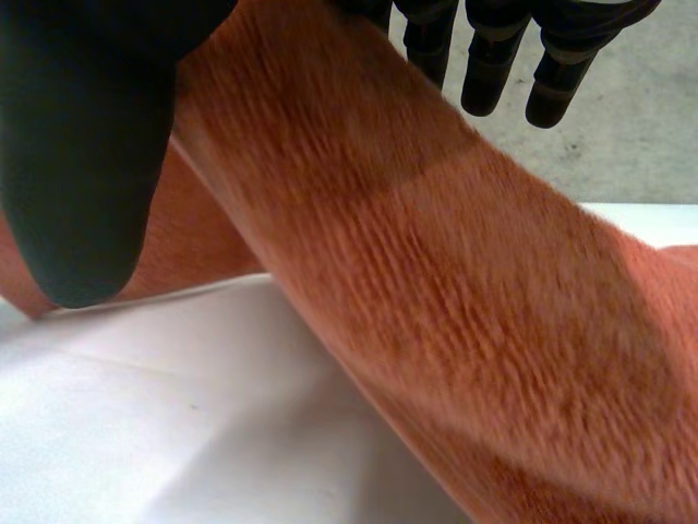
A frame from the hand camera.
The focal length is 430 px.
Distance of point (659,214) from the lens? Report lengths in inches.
19.9
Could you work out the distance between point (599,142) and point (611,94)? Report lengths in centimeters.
6.2
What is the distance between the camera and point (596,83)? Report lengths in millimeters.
562
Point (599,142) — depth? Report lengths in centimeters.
58.0
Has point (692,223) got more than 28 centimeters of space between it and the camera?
Yes.
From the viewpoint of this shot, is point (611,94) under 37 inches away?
Yes.
